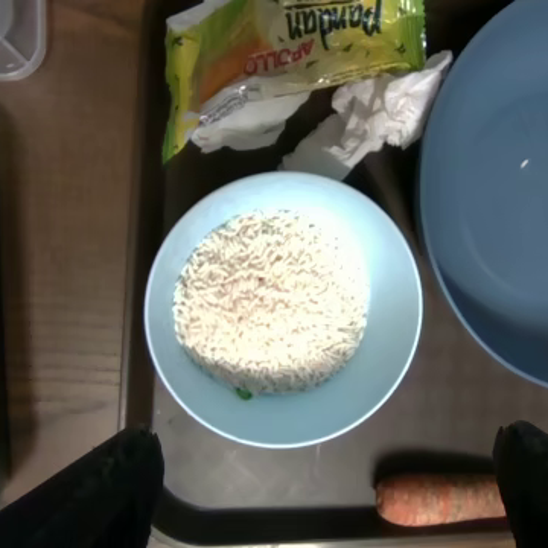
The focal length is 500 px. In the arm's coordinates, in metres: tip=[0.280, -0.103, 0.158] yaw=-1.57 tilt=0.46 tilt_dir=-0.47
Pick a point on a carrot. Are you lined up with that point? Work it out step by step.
Carrot: pixel (423, 500)
Going straight down, the gripper lands at: (255, 328)
Gap right in the image ≈ 0.089 m
Gap up in the image ≈ -0.093 m
Image right, in the arm's axes = (cos(yaw), sin(yaw)) = (cos(-1.57), sin(-1.57)) = (0.001, -1.000)
Image up, in the arm's axes = (-sin(yaw), cos(yaw)) = (1.000, 0.001)
Move = gap right × image right + gap up × image up = 0.089 × (0.001, -1.000) + (-0.093) × (1.000, 0.001) = (-0.093, -0.089) m
New position = tip + move = (0.280, -0.103) + (-0.093, -0.089) = (0.187, -0.192) m
Distance to move = √((-0.093)² + (-0.089)²) = 0.129 m
Lined up (within 0.02 m)? 0.129 ≥ 0.02, so no
